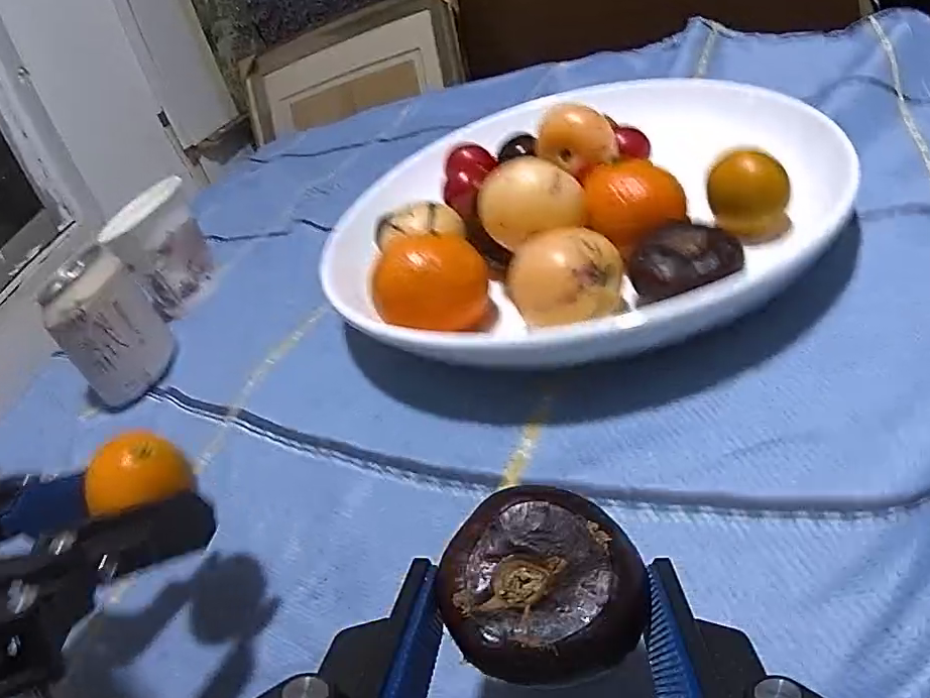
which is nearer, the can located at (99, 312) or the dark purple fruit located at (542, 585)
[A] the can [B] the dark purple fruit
B
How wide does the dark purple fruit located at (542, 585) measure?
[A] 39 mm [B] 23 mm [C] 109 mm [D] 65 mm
A
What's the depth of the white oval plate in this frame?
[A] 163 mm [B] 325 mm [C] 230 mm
B
